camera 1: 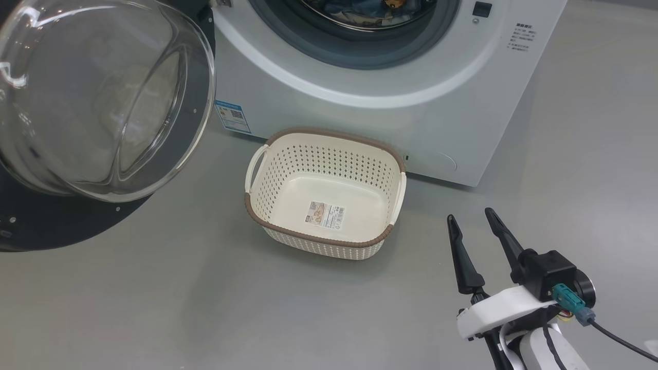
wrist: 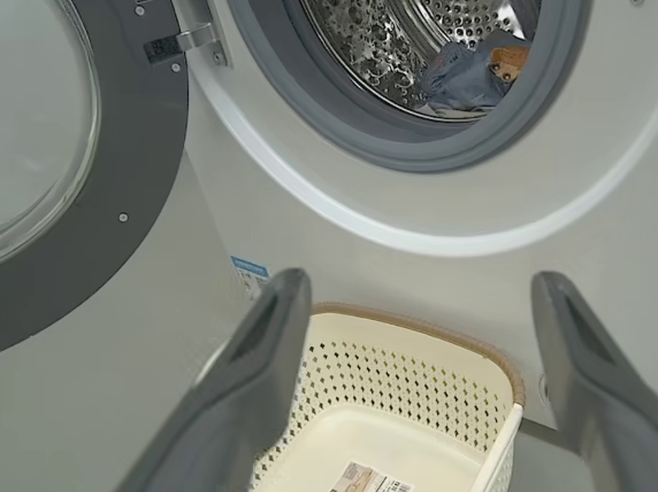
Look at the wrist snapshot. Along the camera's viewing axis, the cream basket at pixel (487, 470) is 15.3 inches out.
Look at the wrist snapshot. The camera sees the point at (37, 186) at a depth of 17.1 inches.
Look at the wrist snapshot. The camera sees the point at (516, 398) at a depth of 17.5 inches.
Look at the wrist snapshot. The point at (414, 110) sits 20.6 inches from the camera.
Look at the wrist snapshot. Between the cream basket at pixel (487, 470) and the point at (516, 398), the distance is 3.0 inches.
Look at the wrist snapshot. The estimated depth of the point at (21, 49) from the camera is 15.6 inches.
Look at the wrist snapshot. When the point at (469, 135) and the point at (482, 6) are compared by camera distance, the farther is the point at (482, 6).
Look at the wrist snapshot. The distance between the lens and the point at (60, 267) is 19.2 inches.
